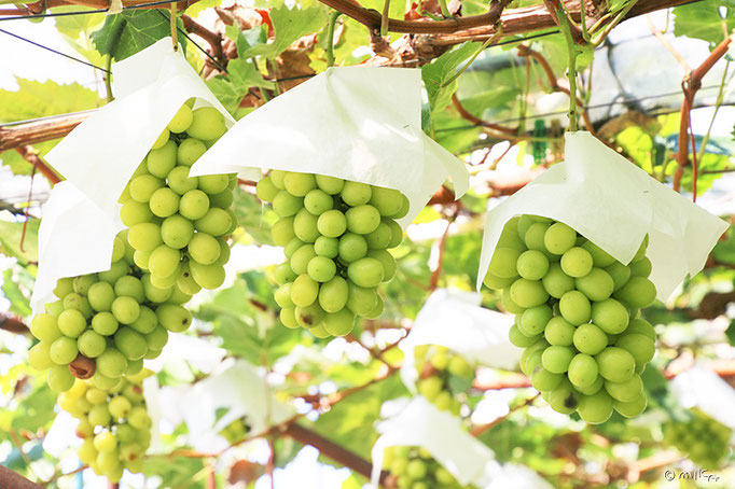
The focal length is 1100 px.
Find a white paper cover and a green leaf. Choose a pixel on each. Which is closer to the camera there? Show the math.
White paper cover: at (344, 136), depth ≈ 93.8 cm
Green leaf: at (133, 32), depth ≈ 119.2 cm
Compare the depths: 93.8 < 119.2
Closer: white paper cover
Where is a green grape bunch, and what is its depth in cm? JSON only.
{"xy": [574, 317], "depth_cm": 94.4}
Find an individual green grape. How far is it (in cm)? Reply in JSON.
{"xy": [637, 292], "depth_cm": 96.8}
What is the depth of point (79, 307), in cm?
109.3
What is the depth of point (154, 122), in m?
0.97
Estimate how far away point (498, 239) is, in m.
0.98
